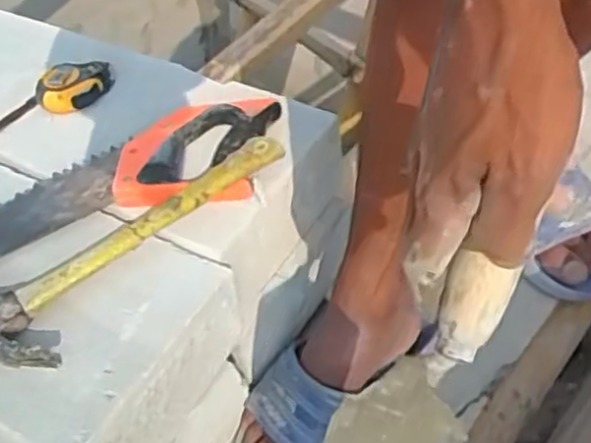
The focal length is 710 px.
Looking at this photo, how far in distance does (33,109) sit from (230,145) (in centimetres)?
23.6

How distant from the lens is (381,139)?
1.877ft

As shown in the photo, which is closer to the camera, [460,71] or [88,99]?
[460,71]

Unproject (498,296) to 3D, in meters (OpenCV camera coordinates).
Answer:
(0.093, 0.035, 0.348)

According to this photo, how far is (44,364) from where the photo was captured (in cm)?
50.3

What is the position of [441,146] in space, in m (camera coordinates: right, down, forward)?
(0.060, -0.032, 0.304)

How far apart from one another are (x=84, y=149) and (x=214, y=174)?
16.3 centimetres

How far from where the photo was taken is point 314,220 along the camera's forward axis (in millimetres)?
701

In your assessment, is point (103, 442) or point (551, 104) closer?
point (551, 104)

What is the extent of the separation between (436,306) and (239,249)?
25.9 centimetres

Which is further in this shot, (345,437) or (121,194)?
(121,194)

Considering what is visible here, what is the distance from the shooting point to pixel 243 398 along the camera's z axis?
2.160 ft

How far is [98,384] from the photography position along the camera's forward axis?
0.495 m

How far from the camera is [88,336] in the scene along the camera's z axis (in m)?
0.526

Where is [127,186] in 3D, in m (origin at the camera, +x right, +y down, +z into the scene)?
(-0.148, -0.031, 0.605)

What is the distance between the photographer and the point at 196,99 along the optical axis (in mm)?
706

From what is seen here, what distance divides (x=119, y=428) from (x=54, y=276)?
0.414 feet

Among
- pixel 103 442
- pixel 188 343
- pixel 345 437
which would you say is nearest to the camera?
pixel 345 437

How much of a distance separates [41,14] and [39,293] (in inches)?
75.34

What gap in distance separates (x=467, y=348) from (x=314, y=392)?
28.6cm

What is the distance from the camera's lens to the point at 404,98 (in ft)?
1.706

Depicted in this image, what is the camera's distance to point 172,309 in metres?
0.540

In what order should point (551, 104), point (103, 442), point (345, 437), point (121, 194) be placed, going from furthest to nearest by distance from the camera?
point (121, 194), point (103, 442), point (345, 437), point (551, 104)
